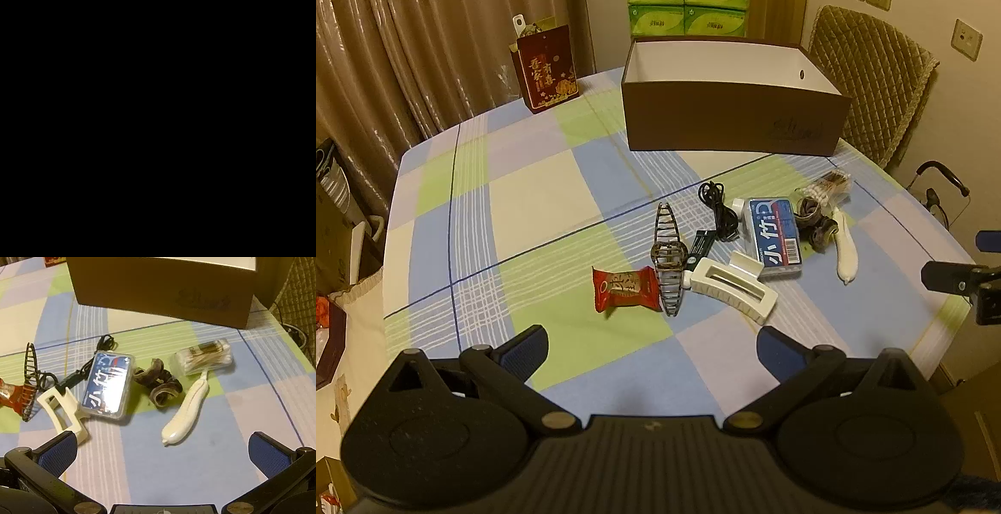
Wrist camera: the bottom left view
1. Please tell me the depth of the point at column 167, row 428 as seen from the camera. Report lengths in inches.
12.3 in
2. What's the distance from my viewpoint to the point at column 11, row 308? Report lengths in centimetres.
52.3 cm
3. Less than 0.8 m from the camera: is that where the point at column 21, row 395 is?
Yes
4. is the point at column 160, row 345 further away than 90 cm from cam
No
